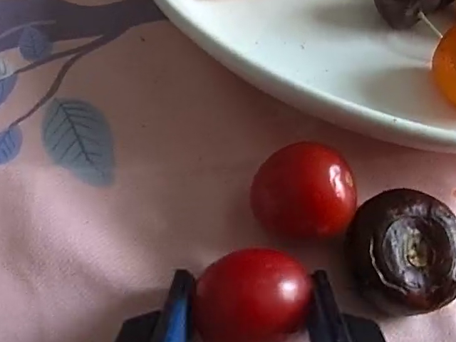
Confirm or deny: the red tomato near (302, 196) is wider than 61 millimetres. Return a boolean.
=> false
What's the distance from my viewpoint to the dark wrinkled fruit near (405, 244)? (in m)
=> 0.120 metres
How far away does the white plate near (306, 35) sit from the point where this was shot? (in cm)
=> 18.2 centimetres
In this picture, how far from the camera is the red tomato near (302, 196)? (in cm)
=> 11.9 centimetres
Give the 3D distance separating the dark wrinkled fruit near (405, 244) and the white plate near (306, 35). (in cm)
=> 10.3 centimetres
